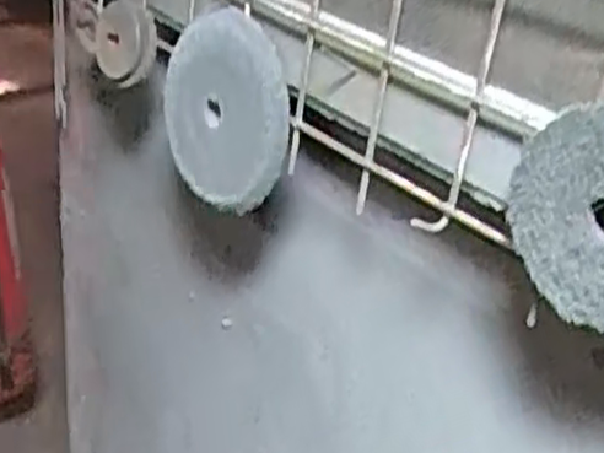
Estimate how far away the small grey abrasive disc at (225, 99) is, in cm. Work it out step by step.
Endpoints: (227, 7), (227, 212)
True span: about 12.5 cm
Apparent span = 212 - 7 = 205 px
Focal length: about 920 px
Distance from the camera = focal length * true span / apparent span = 920 * 12.5 / 205 = 56.1 cm
